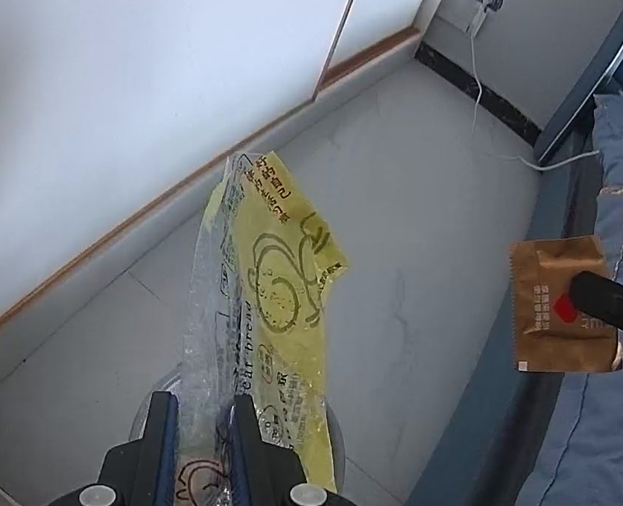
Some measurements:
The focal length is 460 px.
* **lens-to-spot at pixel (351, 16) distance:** 818 mm
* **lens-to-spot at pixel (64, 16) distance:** 284 mm
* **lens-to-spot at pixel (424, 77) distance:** 1410 mm
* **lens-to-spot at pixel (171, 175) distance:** 620 mm
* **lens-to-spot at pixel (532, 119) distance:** 1385 mm
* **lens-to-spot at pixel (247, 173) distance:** 159 mm
